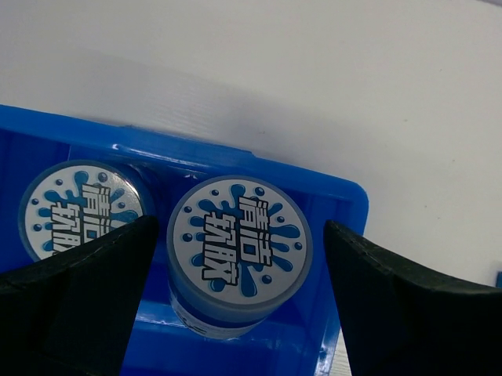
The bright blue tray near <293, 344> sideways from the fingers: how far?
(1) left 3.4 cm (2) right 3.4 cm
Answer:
2
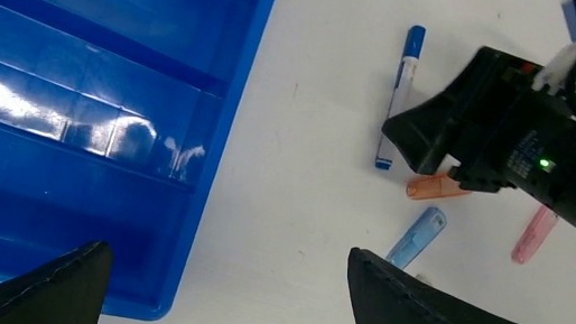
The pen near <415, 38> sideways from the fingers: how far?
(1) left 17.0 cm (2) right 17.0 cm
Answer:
2
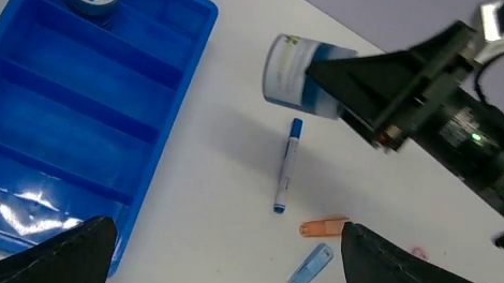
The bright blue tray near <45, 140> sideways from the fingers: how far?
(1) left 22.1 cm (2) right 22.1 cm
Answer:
1
